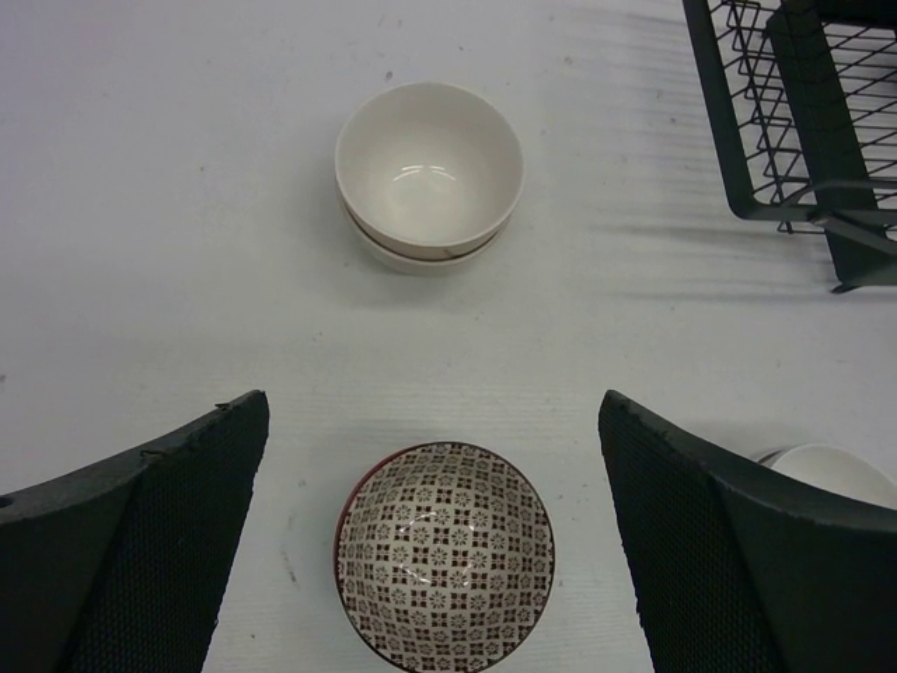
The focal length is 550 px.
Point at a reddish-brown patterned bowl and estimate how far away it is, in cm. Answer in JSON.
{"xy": [443, 554], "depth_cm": 33.1}
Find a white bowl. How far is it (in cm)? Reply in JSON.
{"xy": [428, 154], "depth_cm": 38.9}
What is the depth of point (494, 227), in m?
0.321
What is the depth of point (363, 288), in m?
0.393
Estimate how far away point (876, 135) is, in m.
0.540
